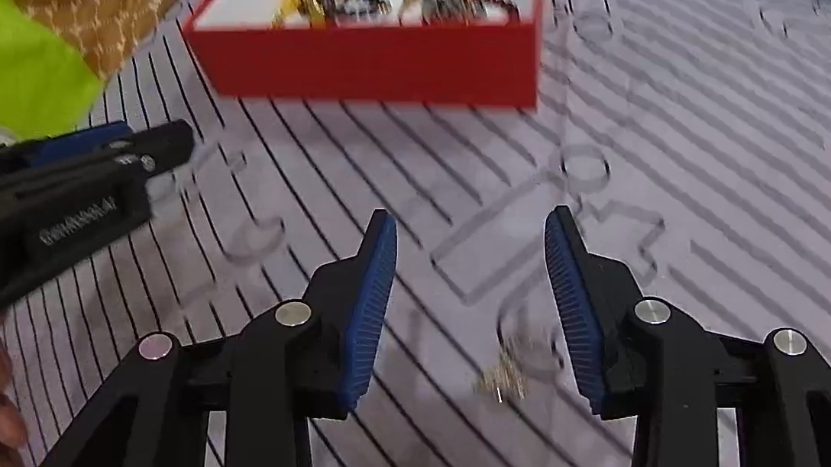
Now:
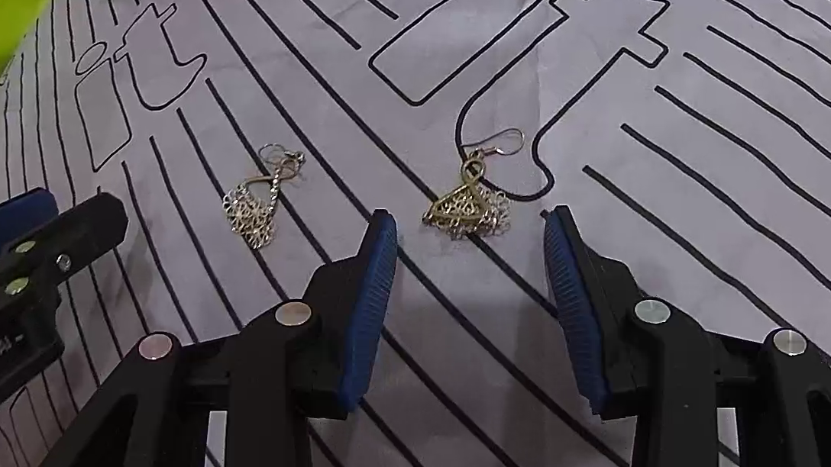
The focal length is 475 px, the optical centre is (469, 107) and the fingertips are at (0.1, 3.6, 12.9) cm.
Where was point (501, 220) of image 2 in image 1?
[525, 389]
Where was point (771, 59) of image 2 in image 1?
[737, 271]
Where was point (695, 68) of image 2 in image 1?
[674, 284]
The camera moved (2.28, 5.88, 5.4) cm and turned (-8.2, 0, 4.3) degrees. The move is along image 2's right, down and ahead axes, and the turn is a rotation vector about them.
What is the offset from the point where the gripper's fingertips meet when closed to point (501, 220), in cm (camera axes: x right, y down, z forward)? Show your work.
In image 1: (525, 389)
Lens distortion: too large to triangulate
Estimated depth ~ 13.2 cm
Right of the camera = (x - centre x) * depth / focal length = (501 - 469) * 13.2 / 475 = 0.9 cm
Down from the camera = (y - centre y) * depth / focal length = (220 - 107) * 13.2 / 475 = 3.1 cm
Offset = (right, down, depth) - fingertips = (0.9, 3.1, 13.2) - (0.1, 3.6, 12.9) = (0.8, -0.5, 0.3) cm
Between the fingers? yes
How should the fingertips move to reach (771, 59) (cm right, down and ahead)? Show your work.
In image 1: (737, 271)
Lens distortion: too large to triangulate
Estimated depth ~ 14.4 cm
Right of the camera ~ 10.8 cm
Down from the camera ~ -1.7 cm
Offset = (right, down, depth) - fingertips = (10.8, -1.7, 14.4) - (0.1, 3.6, 12.9) = (10.7, -5.3, 1.5) cm
Between the fingers? no
